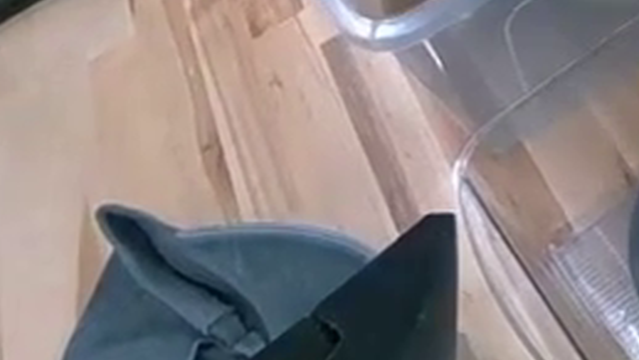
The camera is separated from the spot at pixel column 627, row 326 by 0.379 metres.
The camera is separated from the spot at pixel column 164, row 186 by 0.572 metres.
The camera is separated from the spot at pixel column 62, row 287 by 0.573 metres.
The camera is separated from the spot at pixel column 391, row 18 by 0.339 metres.
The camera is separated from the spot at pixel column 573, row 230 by 0.414 metres.
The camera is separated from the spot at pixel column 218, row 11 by 0.632 metres.
